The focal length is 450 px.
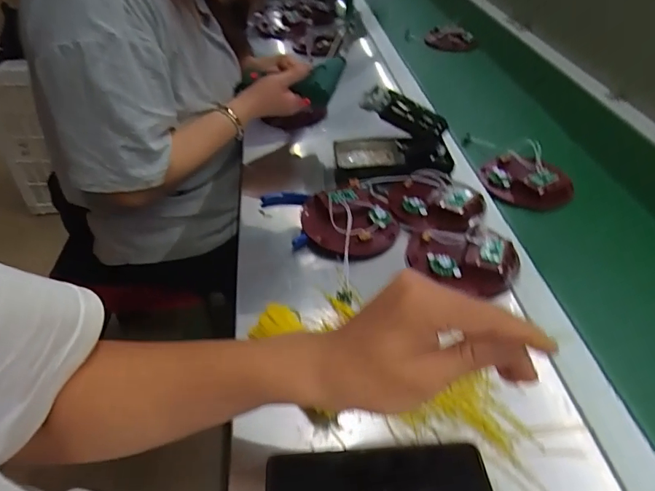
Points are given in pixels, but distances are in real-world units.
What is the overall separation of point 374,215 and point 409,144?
0.599ft

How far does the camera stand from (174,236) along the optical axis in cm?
75.4

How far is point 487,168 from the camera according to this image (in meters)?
0.66

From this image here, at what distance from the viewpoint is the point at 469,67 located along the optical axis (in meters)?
1.05

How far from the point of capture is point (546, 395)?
40.8 cm

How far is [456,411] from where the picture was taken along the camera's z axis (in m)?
0.39

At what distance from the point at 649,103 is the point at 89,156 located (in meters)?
1.07

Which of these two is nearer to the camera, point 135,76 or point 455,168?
point 135,76

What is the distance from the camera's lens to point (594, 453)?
1.247 ft

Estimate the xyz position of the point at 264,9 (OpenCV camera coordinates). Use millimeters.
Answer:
(-174, -646, 1235)

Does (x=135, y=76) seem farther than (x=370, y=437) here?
Yes

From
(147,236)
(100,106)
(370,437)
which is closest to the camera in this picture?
(370,437)

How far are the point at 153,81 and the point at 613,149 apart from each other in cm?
65.2

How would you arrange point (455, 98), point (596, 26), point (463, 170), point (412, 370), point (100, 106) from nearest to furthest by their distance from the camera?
point (412, 370) < point (100, 106) < point (463, 170) < point (596, 26) < point (455, 98)

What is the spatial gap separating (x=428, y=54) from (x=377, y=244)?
657mm

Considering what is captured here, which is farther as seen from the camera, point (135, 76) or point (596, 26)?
point (596, 26)

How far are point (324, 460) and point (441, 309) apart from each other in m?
0.18

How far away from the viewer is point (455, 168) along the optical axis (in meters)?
0.64

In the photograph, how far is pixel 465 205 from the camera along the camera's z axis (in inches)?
22.49

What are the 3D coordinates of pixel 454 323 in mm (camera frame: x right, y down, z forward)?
(72, 45, 267)

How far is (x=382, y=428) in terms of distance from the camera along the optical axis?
387 millimetres

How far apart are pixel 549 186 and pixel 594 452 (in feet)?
1.15

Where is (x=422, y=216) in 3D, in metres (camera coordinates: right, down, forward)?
(0.117, -0.036, 0.577)
